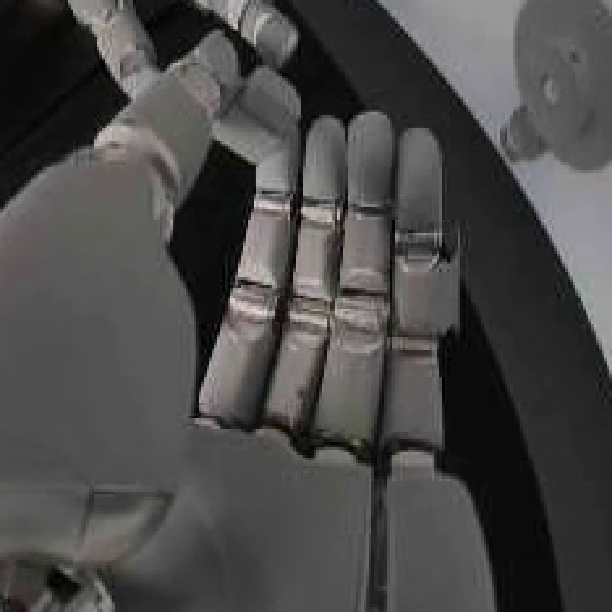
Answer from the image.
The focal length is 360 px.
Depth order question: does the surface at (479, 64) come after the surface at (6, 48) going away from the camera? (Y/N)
N
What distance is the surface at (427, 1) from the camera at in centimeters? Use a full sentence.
Measured from the camera, the surface at (427, 1) is 20.8 centimeters away.
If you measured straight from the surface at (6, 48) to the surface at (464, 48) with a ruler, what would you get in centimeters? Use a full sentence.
Measured point to point, the surface at (6, 48) and the surface at (464, 48) are 163.9 centimeters apart.
